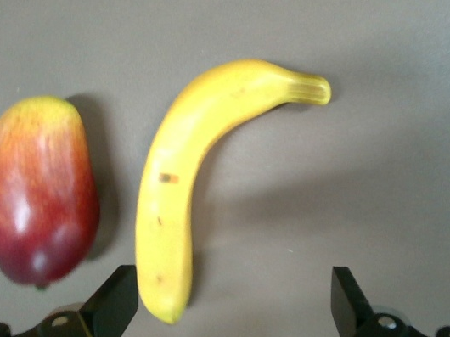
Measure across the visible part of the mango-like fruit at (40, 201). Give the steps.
Actual span ≈ 11.9 cm
Opposite edges: (40, 97), (40, 288)
Span in pixels = 288 − 97 = 191 px
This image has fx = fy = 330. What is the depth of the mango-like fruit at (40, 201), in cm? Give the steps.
Depth = focal length × actual span / span in pixels = 330 × 11.9 / 191 = 20.6 cm
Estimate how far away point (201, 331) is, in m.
0.247
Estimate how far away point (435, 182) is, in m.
0.218
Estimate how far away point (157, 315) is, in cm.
21.6
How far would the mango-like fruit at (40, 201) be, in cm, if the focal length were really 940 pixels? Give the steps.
Depth = focal length × actual span / span in pixels = 940 × 11.9 / 191 = 58.6 cm
